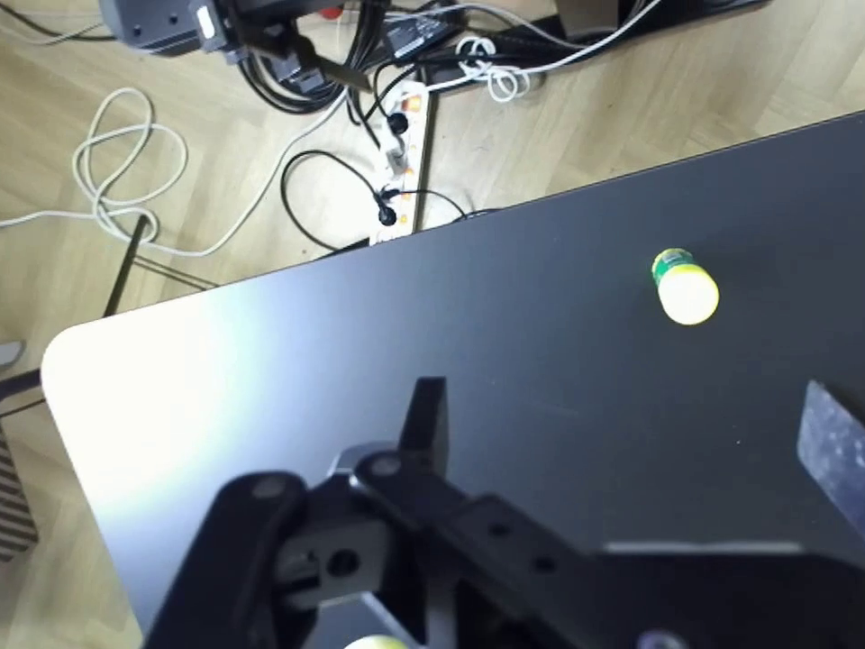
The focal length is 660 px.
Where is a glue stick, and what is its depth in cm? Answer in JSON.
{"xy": [685, 287], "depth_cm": 37.3}
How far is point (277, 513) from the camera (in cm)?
10.2
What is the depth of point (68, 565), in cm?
164.2
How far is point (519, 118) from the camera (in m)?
1.201
